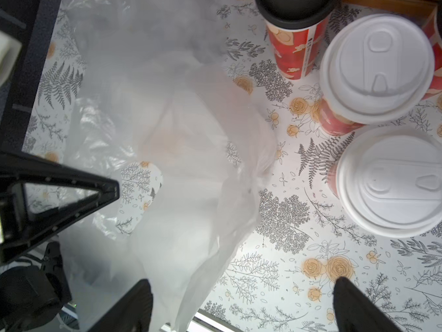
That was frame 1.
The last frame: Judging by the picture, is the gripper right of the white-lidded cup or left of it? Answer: left
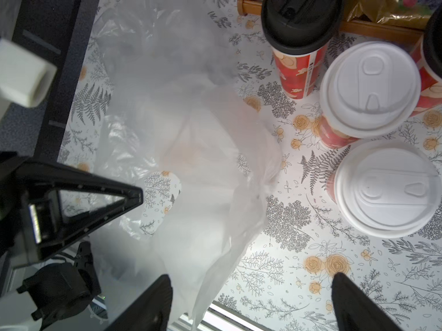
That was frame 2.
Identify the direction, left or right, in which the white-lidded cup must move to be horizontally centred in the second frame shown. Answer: left
